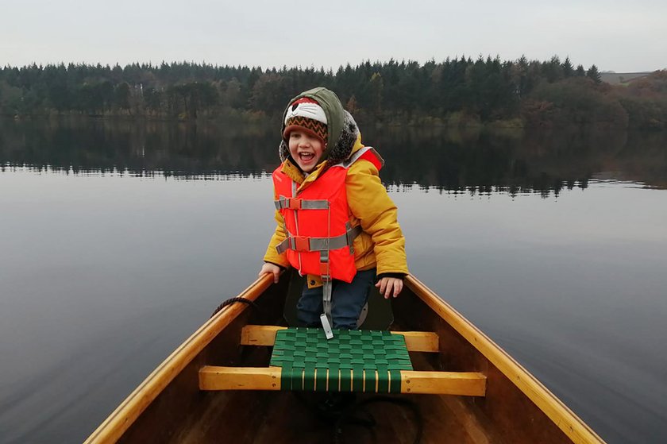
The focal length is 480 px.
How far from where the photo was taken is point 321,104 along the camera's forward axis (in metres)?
2.89

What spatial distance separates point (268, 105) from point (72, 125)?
83.8 feet

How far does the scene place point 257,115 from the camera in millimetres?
71000

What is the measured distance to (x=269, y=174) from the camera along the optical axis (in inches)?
808

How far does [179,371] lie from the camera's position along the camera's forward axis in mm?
2414

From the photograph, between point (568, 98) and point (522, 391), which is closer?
point (522, 391)

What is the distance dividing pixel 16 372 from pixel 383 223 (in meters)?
4.23

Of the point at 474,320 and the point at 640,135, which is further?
the point at 640,135

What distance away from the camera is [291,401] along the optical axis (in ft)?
10.5

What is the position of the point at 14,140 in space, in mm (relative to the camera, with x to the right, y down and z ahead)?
(-22967, -5835, 34594)

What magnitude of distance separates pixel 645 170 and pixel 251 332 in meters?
25.4

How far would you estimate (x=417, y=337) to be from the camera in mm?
3295

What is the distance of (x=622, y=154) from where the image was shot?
31.6 meters

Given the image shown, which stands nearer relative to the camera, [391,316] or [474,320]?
[391,316]

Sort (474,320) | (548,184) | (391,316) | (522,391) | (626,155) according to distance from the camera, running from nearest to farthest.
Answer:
1. (522,391)
2. (391,316)
3. (474,320)
4. (548,184)
5. (626,155)

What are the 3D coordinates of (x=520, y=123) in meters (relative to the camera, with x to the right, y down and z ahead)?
(25.48, -13.42, 65.44)

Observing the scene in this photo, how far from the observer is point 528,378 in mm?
2373

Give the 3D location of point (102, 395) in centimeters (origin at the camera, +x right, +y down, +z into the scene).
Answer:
(-218, 164, 454)

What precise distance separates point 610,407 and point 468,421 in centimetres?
255

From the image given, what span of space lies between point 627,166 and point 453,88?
44.5 meters

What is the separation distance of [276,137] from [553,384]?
130ft

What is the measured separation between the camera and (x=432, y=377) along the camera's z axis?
2.59 metres

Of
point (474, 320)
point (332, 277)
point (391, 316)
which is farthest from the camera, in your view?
point (474, 320)
